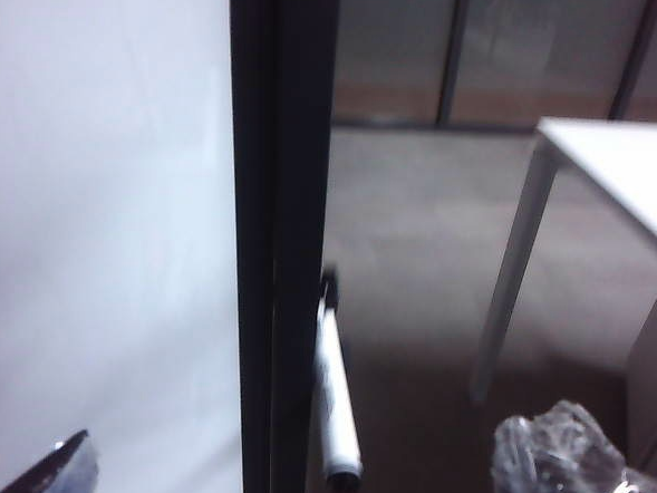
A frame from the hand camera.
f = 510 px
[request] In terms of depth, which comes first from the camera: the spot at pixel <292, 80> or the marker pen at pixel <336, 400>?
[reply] Looking at the spot at pixel <292, 80> and the marker pen at pixel <336, 400>, what sits nearer the lens is the spot at pixel <292, 80>.
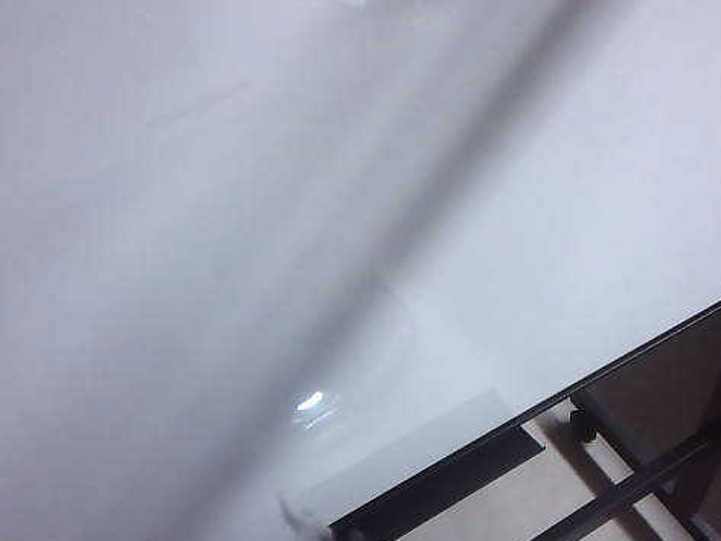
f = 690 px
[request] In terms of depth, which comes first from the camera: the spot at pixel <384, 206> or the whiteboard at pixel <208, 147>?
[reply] Looking at the spot at pixel <384, 206> and the whiteboard at pixel <208, 147>, what sits nearer the lens is the whiteboard at pixel <208, 147>.
